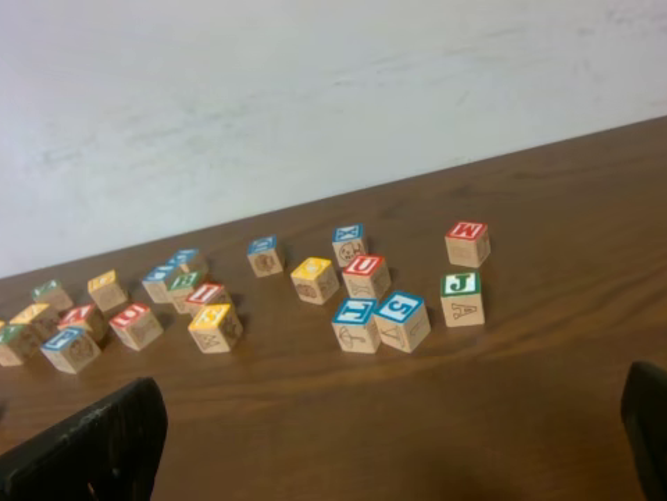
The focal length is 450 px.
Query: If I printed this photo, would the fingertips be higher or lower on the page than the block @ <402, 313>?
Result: lower
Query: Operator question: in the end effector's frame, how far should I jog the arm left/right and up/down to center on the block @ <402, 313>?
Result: right by 13 mm / down by 112 mm
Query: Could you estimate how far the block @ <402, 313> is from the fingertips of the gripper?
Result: 241 mm
